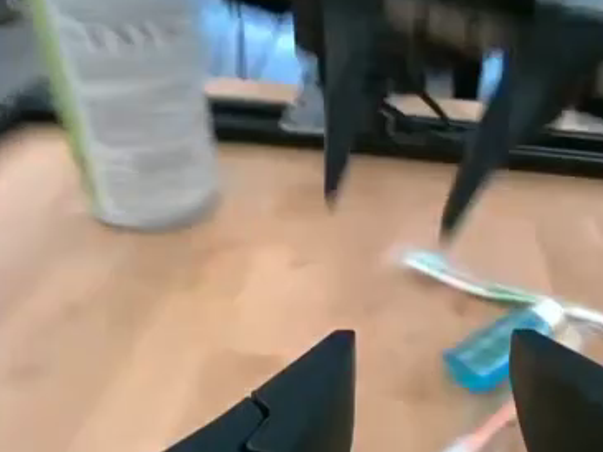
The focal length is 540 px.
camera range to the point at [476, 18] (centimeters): 18.4
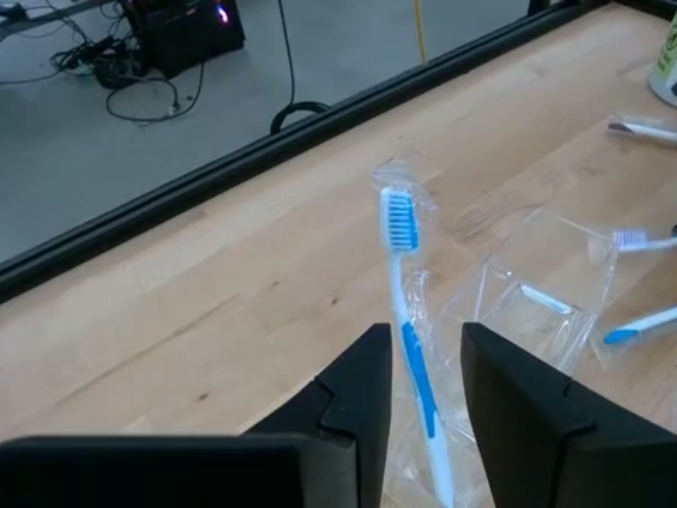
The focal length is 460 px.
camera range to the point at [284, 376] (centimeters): 31.4
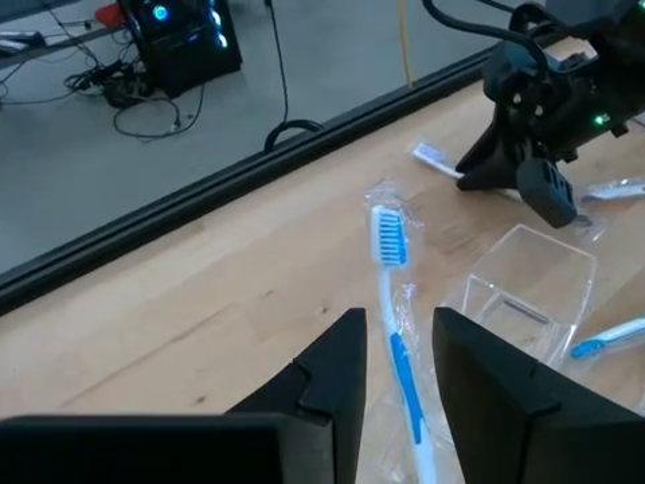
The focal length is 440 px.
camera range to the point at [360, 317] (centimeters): 9.9
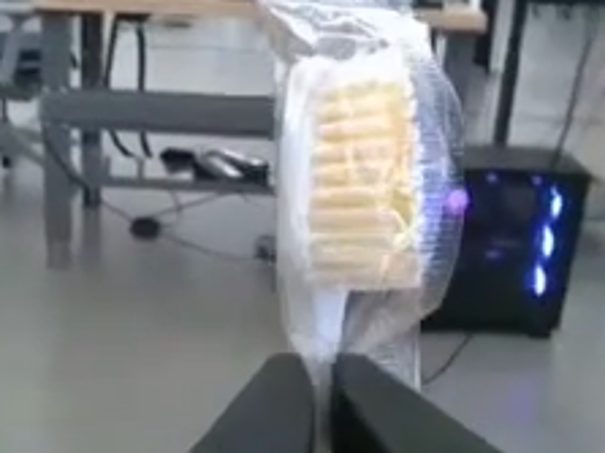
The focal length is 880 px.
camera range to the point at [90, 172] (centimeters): 291.6
